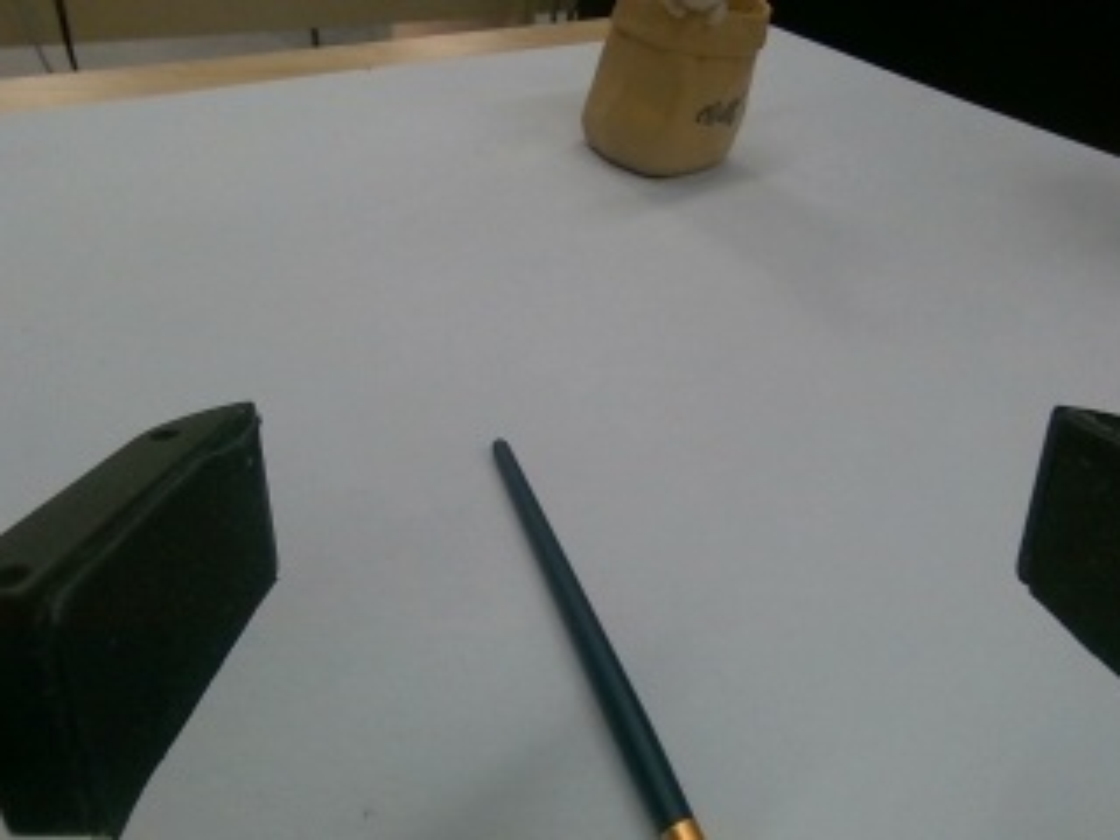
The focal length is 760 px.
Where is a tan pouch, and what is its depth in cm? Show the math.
Location: (666, 96)
Edges: (599, 57), (747, 100)
Size in the image = √((747 - 599)² + (100 - 57)²) = 154 px
True size ≈ 7.5 cm
Distance from the camera = focal length × true size / size in the image = 760 × 7.5 / 154 = 37.0 cm
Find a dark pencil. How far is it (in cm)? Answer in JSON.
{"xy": [663, 796], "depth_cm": 14.5}
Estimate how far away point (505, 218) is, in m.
0.325
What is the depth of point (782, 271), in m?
0.325
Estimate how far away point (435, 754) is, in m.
0.151
